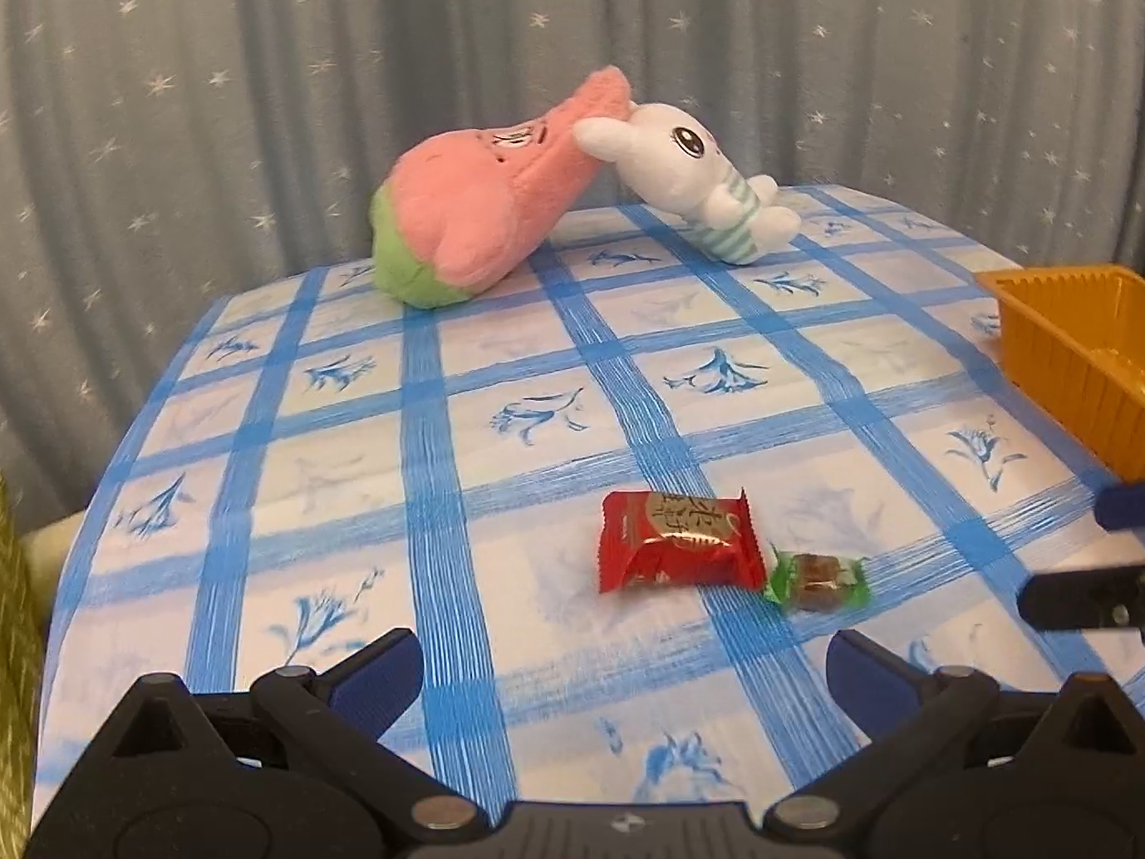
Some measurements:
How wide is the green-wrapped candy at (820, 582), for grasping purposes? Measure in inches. It's about 0.9 inches across.
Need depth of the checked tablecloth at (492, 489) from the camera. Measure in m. Maybe 0.301 metres.
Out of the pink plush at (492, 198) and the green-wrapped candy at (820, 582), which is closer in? I'd say the green-wrapped candy.
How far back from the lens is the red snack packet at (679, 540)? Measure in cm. Depth: 23.7 centimetres.
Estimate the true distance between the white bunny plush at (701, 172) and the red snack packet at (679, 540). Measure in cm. ~31.6 centimetres
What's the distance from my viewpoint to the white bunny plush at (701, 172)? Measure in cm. Depth: 42.1 centimetres.
